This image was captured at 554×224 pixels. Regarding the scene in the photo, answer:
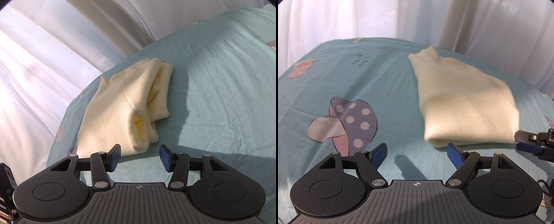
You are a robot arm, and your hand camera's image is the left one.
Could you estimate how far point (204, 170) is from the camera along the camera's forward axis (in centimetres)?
6.6

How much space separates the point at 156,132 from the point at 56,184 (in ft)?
0.50

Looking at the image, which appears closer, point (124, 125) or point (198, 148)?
point (198, 148)

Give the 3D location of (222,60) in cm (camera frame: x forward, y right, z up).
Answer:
(17.0, 14.1, 9.5)

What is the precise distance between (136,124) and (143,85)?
64 mm

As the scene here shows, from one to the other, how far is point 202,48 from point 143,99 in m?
0.18

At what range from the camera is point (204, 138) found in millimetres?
135

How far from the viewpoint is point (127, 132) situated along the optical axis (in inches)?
6.69

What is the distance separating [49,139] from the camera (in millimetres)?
686

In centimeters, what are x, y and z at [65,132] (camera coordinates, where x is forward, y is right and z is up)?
(51.0, -33.4, -7.1)

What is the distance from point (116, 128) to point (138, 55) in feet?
1.12

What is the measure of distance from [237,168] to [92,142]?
8.75 inches

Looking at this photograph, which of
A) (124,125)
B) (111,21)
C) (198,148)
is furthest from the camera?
(111,21)

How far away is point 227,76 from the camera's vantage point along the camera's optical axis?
0.15m

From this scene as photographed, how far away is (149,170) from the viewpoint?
0.16m

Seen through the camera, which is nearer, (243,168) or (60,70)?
(243,168)

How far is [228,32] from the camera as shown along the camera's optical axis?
0.19m

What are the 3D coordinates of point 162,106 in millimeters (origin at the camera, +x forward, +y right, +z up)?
(189, 33, 16)

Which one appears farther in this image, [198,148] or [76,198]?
[198,148]

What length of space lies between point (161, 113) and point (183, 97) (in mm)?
45

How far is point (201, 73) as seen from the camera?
0.623ft

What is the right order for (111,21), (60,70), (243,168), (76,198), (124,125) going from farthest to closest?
(60,70)
(111,21)
(124,125)
(243,168)
(76,198)

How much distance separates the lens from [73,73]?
65.1 centimetres
